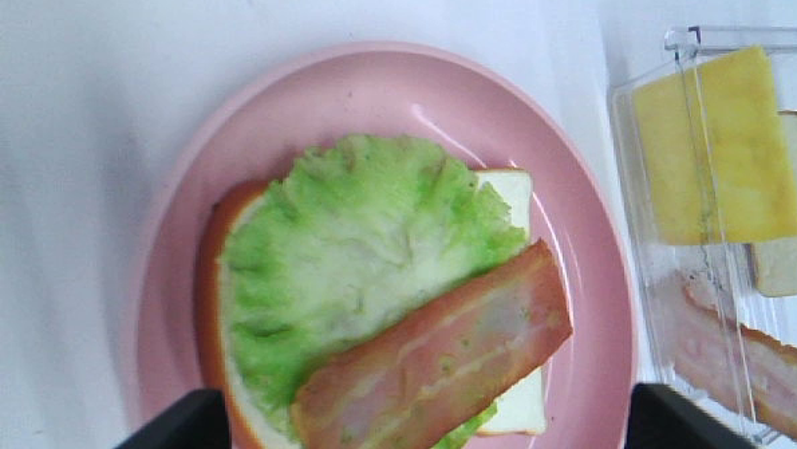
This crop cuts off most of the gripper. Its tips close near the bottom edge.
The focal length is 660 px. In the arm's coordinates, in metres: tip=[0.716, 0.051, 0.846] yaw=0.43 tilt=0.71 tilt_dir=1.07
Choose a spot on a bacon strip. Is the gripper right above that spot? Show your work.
Bacon strip: at (385, 398)
Going straight down, the gripper lands at: (243, 372)
Offset right in the picture ≈ 0.046 m
Offset up in the picture ≈ -0.010 m
Picture right, in the arm's axes = (cos(yaw), sin(yaw)) = (cos(0.43), sin(0.43)) = (0.909, 0.417)
Picture up, in the arm's axes = (-sin(yaw), cos(yaw)) = (-0.417, 0.909)
Move = offset right × picture right + offset up × picture up = 0.046 × (0.909, 0.417) + (-0.010) × (-0.417, 0.909) = (0.046, 0.010) m
New position = tip + move = (0.716, 0.051) + (0.046, 0.010) = (0.762, 0.061) m
Length of the move = √(0.046² + 0.010²) = 0.047 m
Lined up (within 0.02 m)? 0.047 ≥ 0.02, so no
